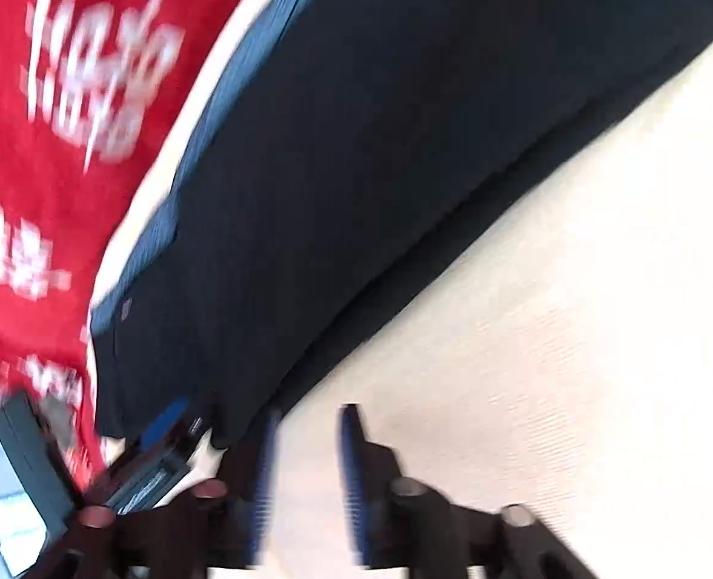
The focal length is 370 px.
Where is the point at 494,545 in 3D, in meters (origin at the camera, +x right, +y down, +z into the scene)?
(0.032, 0.053, 0.062)

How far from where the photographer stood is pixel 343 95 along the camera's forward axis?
152 millimetres

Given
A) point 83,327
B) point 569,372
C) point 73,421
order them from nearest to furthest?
point 569,372 < point 83,327 < point 73,421

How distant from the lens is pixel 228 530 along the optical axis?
0.065 metres

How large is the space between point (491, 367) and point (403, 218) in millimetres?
64

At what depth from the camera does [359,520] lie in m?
0.072

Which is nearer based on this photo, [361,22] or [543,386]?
[543,386]

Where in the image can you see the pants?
(375, 152)

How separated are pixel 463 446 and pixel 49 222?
1.580ft

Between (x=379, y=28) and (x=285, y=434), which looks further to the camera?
(x=285, y=434)

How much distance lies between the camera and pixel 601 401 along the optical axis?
0.300 ft

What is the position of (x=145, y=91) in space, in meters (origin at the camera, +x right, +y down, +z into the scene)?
(-0.165, -0.168, 0.240)

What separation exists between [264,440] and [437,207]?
9.7 cm

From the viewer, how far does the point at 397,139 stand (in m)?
0.139

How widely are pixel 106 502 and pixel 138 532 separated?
0.565 feet

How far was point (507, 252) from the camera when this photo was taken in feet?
0.367

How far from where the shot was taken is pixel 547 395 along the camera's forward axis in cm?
10.3

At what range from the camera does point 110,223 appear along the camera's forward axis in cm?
37.9
